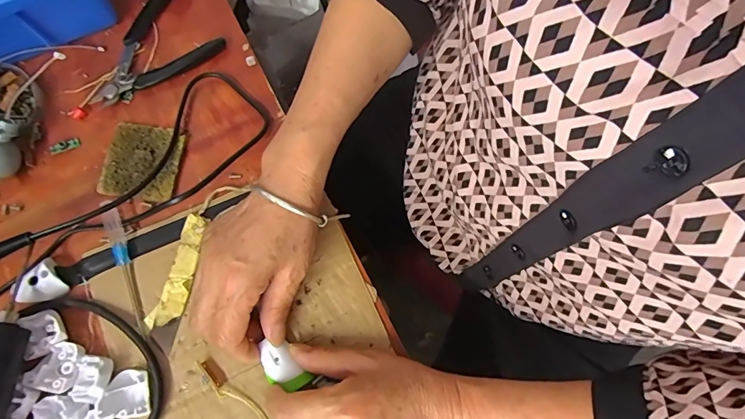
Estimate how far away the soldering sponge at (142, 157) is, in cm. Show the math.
Edges: (161, 126), (141, 199)
Actual span ≈ 6.4 cm
Span in the image = √((161 - 141)² + (199 - 126)²) = 76 px
Focal length ≈ 430 px
Distance from the camera = focal length × actual span / span in the image = 430 × 6.4 / 76 = 36.2 cm
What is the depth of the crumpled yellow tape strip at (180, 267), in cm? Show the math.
Edges: (198, 214), (149, 330)
Actual span ≈ 9.8 cm
Span in the image = √((198 - 149)² + (330 - 214)²) = 126 px
Distance from the camera = focal length × actual span / span in the image = 430 × 9.8 / 126 = 33.4 cm
